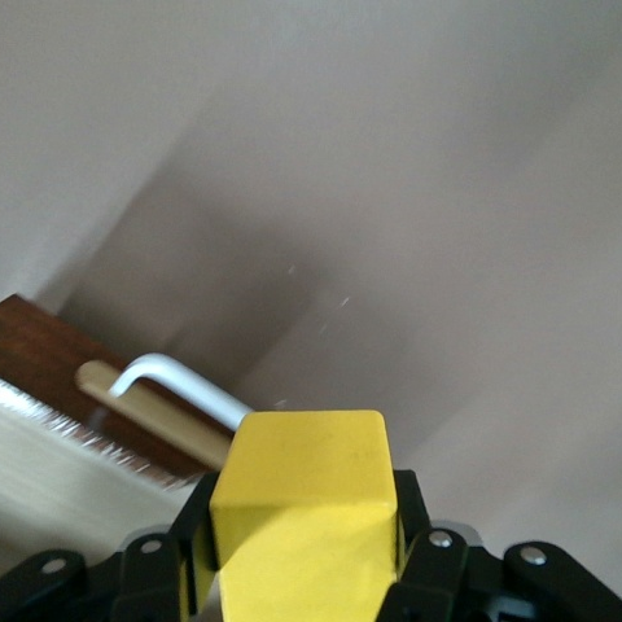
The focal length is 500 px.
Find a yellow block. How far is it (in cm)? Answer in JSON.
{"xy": [307, 511], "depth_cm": 13.5}
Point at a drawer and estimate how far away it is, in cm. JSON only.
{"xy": [14, 452], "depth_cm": 33.6}
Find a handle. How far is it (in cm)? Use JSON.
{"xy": [176, 386], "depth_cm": 29.7}
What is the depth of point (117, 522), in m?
0.365
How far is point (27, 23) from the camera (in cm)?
34.1
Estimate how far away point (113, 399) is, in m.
0.287
